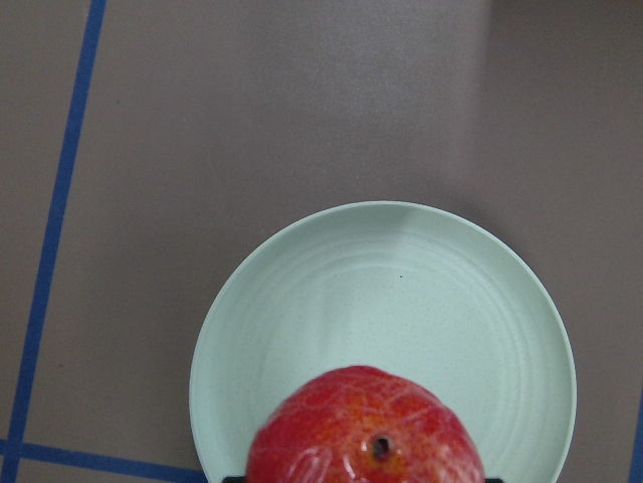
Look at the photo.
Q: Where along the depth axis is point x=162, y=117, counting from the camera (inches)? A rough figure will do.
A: Approximately 12in.
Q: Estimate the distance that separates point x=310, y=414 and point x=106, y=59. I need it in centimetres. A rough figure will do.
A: ~27cm
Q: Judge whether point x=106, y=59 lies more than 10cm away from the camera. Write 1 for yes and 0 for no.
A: 1
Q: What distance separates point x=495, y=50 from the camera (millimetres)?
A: About 312mm from the camera.
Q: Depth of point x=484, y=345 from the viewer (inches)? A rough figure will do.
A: About 12in.
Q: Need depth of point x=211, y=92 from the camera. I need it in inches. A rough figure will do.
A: 12in or so.
